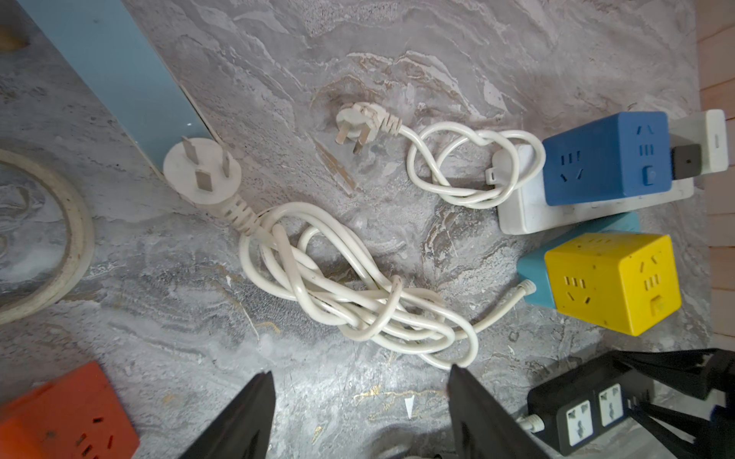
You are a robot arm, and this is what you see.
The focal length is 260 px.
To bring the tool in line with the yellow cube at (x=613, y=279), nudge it right.
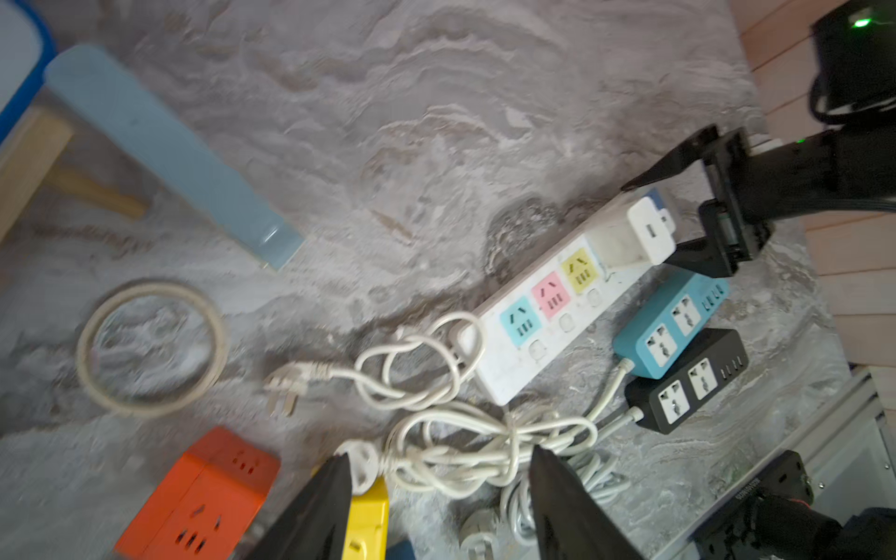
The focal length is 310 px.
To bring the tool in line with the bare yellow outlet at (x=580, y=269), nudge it right.
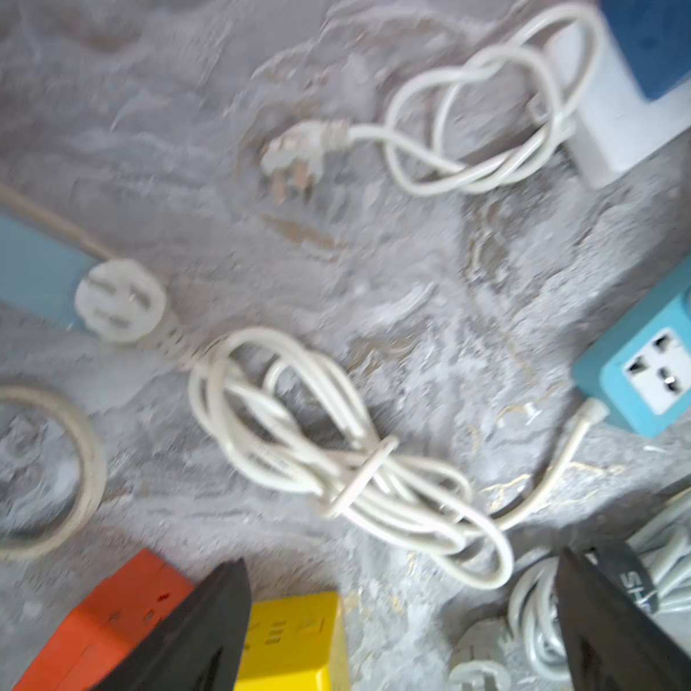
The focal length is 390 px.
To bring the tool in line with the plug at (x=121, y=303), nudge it left.
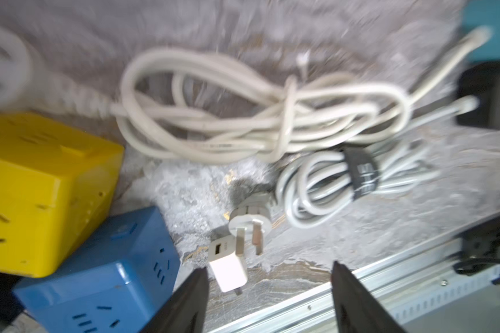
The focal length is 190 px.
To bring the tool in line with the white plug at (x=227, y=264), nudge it left.
